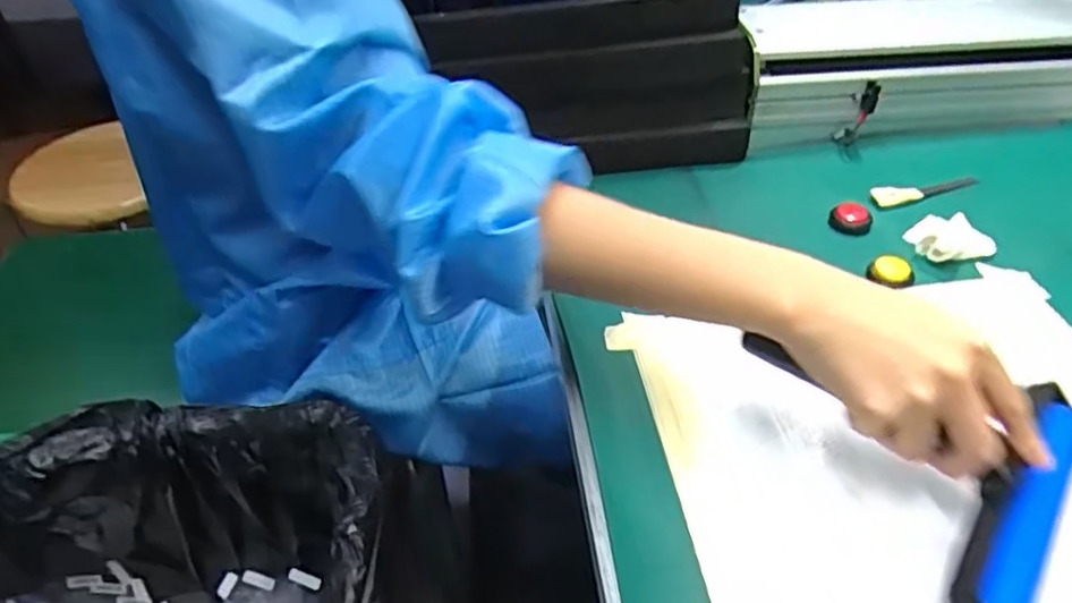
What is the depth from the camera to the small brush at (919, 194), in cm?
62.4
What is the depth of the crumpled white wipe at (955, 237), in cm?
55.5
